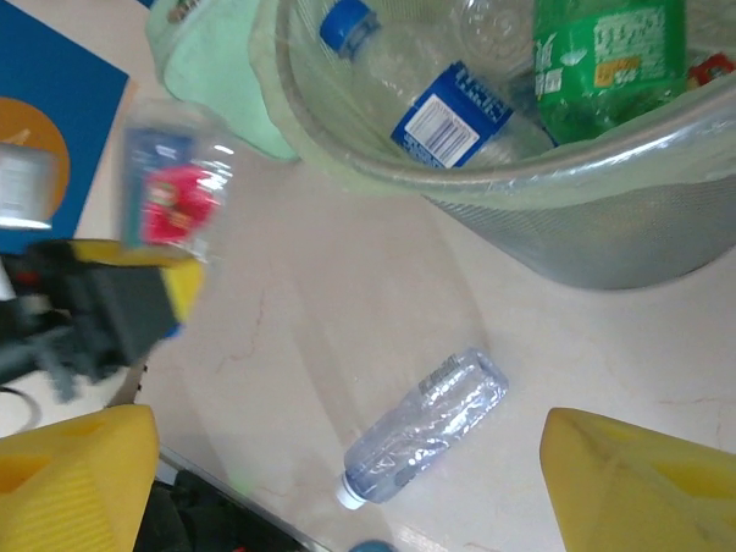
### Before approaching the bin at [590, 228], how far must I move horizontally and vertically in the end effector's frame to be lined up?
right by 123 millimetres, then down by 24 millimetres

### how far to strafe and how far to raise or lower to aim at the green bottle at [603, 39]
right by 105 millimetres, then up by 65 millimetres

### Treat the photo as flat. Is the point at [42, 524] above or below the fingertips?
below

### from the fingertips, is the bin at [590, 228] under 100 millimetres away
nope

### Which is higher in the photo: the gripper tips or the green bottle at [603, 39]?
the green bottle at [603, 39]

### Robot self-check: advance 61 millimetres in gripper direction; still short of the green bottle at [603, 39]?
yep

